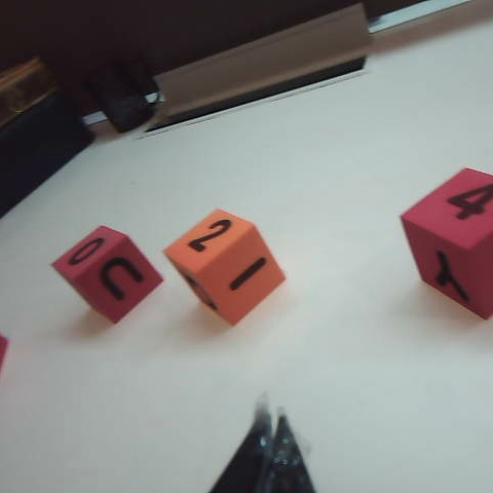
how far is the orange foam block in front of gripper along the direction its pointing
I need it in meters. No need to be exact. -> 0.18 m
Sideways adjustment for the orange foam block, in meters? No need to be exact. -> left 0.05 m
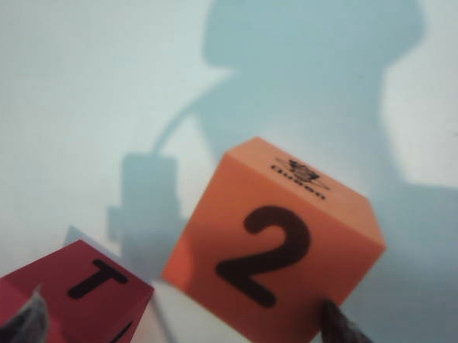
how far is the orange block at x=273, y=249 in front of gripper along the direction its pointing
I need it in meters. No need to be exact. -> 0.02 m
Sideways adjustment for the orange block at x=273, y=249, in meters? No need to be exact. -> right 0.03 m
